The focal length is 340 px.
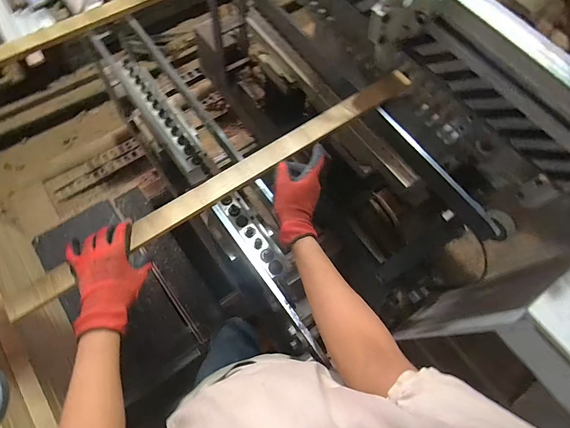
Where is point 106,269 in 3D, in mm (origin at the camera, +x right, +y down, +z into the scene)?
(-269, 84, 488)

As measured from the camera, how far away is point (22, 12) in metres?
1.492

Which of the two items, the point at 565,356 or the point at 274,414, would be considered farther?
the point at 565,356

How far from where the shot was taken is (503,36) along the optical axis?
0.524 metres

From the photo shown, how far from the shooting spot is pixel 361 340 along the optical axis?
0.443 meters

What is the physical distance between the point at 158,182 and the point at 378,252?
0.850 m

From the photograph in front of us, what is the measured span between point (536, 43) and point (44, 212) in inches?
65.77

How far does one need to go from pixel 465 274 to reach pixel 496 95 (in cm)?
107.0

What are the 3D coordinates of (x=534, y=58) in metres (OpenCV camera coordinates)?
(0.347, -0.215, 0.511)

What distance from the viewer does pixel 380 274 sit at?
1176mm

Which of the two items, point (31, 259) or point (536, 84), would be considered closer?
point (536, 84)

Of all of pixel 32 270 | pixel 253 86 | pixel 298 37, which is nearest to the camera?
pixel 298 37

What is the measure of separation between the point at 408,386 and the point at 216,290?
35.21 inches

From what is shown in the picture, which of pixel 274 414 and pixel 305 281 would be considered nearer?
pixel 274 414

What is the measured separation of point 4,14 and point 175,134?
1.386 m

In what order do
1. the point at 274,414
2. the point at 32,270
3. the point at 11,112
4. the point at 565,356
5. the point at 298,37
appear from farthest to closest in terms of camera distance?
the point at 11,112 > the point at 32,270 > the point at 298,37 > the point at 565,356 > the point at 274,414

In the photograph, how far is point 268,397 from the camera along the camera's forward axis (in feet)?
1.206

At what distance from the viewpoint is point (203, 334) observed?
1.081 meters

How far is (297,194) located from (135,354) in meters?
0.785

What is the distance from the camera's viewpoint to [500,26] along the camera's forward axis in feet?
1.706

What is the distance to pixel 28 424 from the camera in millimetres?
687

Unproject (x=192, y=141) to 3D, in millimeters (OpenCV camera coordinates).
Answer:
(-226, -173, 816)

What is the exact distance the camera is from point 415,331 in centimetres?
117.0
